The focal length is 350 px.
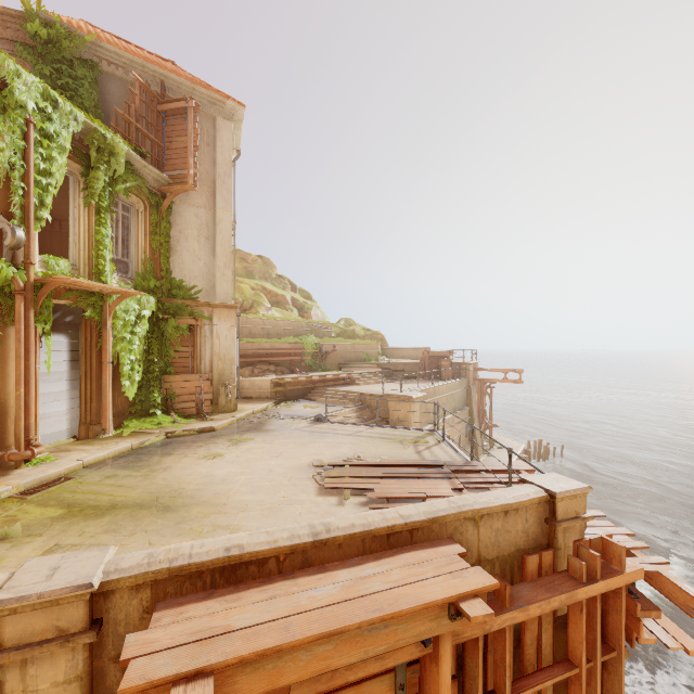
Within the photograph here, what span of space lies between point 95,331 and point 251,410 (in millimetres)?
6322

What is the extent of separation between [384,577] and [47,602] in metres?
2.51

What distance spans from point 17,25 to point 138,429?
1311 centimetres

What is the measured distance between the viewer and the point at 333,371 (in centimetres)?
2352

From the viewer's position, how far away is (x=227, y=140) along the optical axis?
14.6m

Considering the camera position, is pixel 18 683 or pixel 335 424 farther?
pixel 335 424

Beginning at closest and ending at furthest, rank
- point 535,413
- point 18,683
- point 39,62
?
point 18,683 < point 39,62 < point 535,413

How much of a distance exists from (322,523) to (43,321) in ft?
32.8

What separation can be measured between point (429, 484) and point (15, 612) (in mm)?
6238

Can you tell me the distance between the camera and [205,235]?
14.2m

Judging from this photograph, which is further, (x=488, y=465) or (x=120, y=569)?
(x=488, y=465)

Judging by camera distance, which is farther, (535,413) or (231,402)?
(535,413)

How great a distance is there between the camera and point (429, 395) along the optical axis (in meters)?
19.8

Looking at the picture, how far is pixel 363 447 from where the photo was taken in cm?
1009

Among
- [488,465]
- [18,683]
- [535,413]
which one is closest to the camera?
[18,683]

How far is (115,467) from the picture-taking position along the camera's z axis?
8328 mm

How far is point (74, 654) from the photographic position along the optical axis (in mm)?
2523

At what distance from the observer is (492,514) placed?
396 cm

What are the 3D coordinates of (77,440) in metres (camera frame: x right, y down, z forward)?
(-7.83, 2.72, 10.08)

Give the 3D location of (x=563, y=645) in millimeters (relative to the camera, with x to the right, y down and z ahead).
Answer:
(2630, 3632, 4219)

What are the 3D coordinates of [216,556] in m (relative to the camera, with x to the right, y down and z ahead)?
(-1.10, 1.76, 2.92)

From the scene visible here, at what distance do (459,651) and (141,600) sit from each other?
10.5 ft

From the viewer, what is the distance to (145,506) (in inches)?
249
